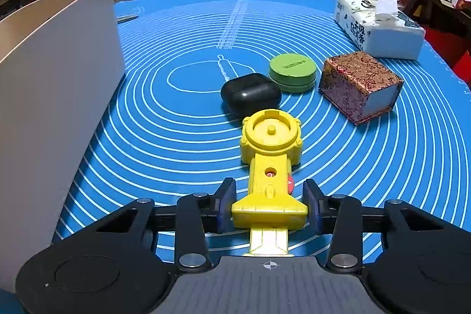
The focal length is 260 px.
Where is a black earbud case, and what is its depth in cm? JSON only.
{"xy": [250, 94], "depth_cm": 21.2}
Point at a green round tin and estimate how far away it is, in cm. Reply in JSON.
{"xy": [293, 73], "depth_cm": 24.4}
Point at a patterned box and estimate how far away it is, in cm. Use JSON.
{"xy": [360, 86], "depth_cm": 20.3}
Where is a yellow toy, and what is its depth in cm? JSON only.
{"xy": [270, 160], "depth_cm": 15.8}
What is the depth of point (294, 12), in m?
0.423
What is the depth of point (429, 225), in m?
0.071
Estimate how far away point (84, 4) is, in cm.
14.8
